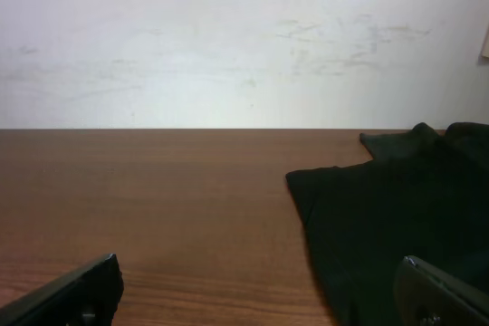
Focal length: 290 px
> How far apart sideways are the gripper tips and the garment at column 422, row 204, and in what direction? Give it in inches. Format: JSON Use signs: + is right.
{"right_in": 8.5}
> Going 20 inches along the direction the fingers point: short of the garment at column 422, row 204 still? Format: JSON
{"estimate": false}
